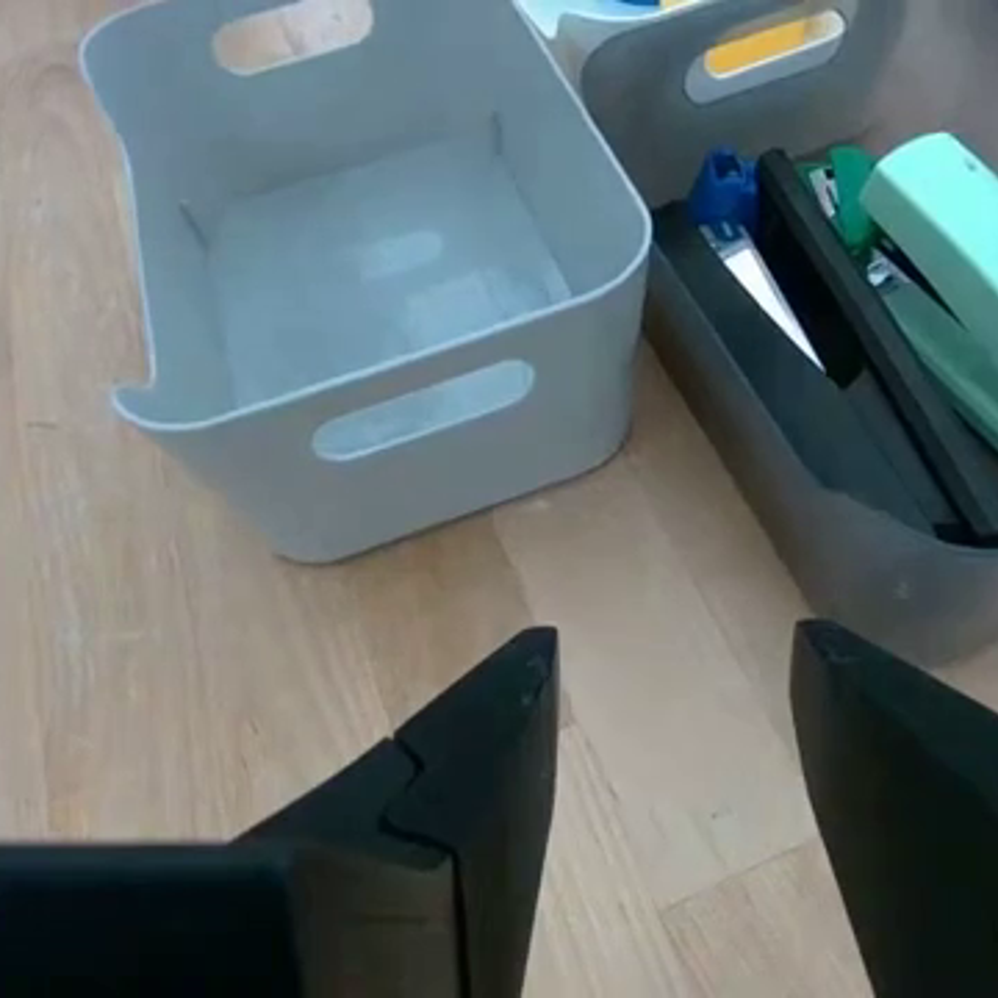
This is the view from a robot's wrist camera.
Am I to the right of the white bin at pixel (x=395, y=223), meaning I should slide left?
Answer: Yes
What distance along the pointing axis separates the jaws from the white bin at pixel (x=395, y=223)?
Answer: 27.0 centimeters
